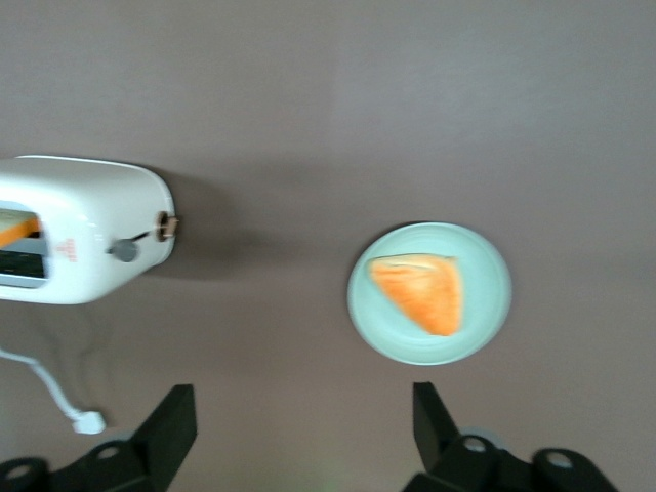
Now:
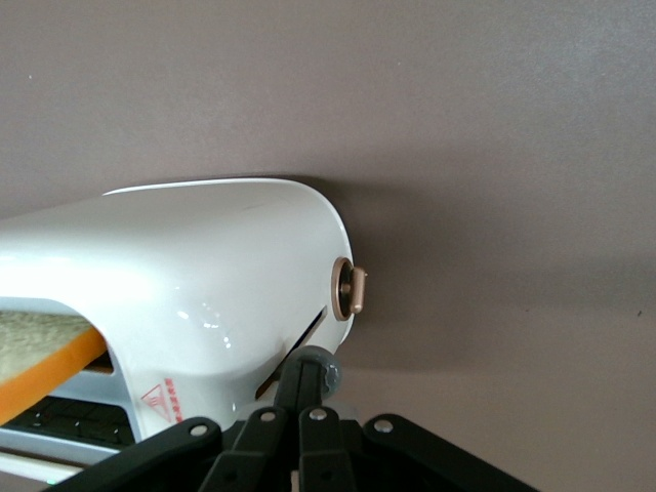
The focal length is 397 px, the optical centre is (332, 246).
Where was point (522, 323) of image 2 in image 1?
[256, 256]
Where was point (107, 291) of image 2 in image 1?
[46, 202]
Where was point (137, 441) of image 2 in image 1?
[48, 270]
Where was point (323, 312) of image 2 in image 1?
[147, 233]
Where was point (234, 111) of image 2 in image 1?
[114, 124]
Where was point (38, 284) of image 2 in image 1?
[12, 196]
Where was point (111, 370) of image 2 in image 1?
[39, 238]
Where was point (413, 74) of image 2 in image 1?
[210, 126]
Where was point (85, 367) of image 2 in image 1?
[25, 236]
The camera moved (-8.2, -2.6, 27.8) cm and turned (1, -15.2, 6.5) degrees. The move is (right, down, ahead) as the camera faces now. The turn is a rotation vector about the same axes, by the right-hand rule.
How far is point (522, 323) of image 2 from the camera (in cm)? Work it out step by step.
Same point in image 1: (256, 256)
Lens distortion: small
Corrected for the turn = (256, 256) rotated by (-1, 15.2, -6.5) degrees = (364, 265)
Disparity in x = 364 - 522 = -158 px
Pixels from centre = 364 - 332 = 32 px
Depth = (focal length * move right - pixels from centre * move ahead) / disparity = (397 * (-8.2) - 32 * 27.8) / (-158) = (-3255.4 - 889.6) / (-158) = -4145 / (-158) = 26.2 cm
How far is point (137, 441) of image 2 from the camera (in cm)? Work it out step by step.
Same point in image 1: (48, 270)
Lens distortion: small
Corrected for the turn = (48, 270) rotated by (-1, 15.2, -6.5) degrees = (188, 296)
Disparity in y = 296 - 441 = -145 px
Pixels from centre = 296 - 246 = 50 px
Depth = (focal length * move down - pixels from centre * move ahead) / disparity = (397 * (-2.6) - 50 * 27.8) / (-145) = (-1032.2 - 1390) / (-145) = -2422.2 / (-145) = 16.7 cm
